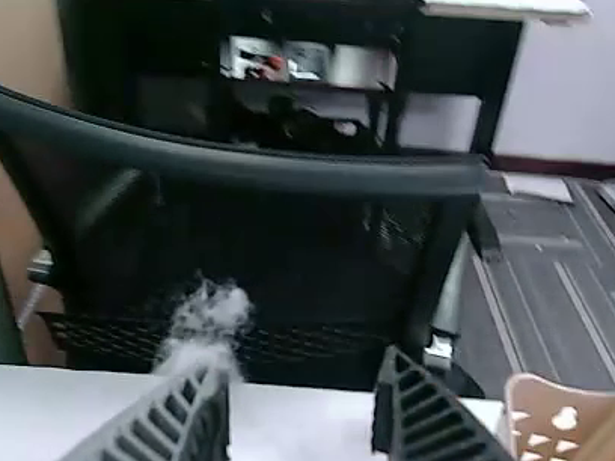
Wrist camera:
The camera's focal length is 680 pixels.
the spot at column 534, row 347 range from camera ... 5.1 feet
the spot at column 519, row 157 to the spot at column 32, row 115 depth separation ... 5.4 feet
the spot at column 513, row 127 to the spot at column 32, row 115 dist ... 6.0 feet
